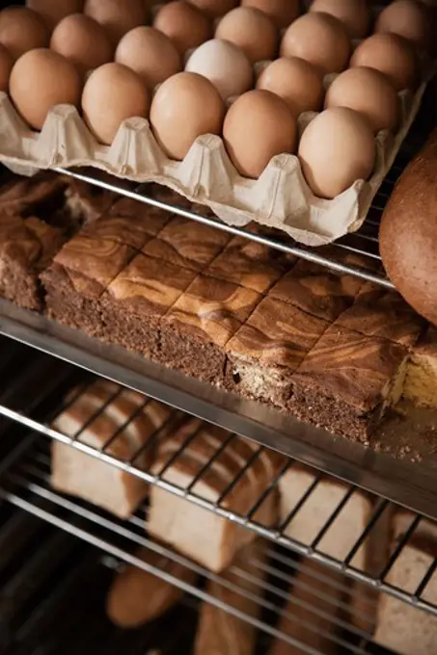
Quick check: width of the egg at (337,151)?
a: 0.021 metres
b: 0.186 metres
c: 0.090 metres
d: 0.044 metres
d: 0.044 metres
Distance of the egg at (337,151) from the lens?
a: 0.747 metres
b: 0.466 metres
c: 0.291 metres
a: 0.747 metres
If you measured straight from the marble cake at (235,316) to the egg at (337,151) with a ruler, what would you get?
a: 0.394 metres
b: 0.067 metres
c: 0.218 metres
d: 0.120 metres
d: 0.120 metres
From the image, estimate how long the marble cake at (235,316) really is.
a: 0.377 metres
b: 0.222 metres
b: 0.222 metres
